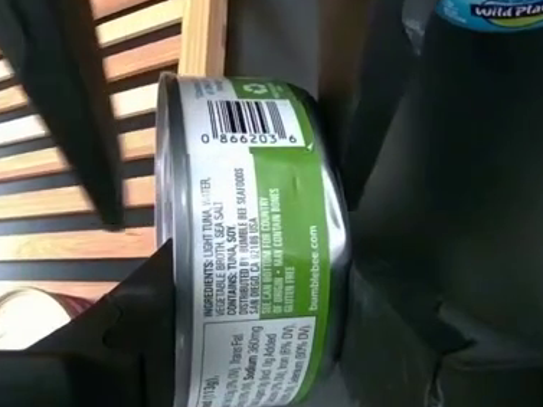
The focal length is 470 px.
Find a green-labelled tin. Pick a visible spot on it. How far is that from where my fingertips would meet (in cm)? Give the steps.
Where the fingertips would meet: pixel (264, 256), depth ≈ 11.0 cm
Green-labelled tin: pixel (252, 243), depth ≈ 8.5 cm
Ahead = object depth - fingertip depth = 8.5 - 11.0 = -2.5 cm
Right of the fingertips ≈ -0.4 cm
Down from the fingertips ≈ -0.7 cm
Distance = sqrt(ahead^2 + right^2 + down^2) = sqrt((-2.5)^2 + (-0.4)^2 + (-0.7)^2) = 2.6 cm
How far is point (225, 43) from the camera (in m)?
0.244
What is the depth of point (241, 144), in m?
0.090
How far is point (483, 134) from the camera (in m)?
0.170
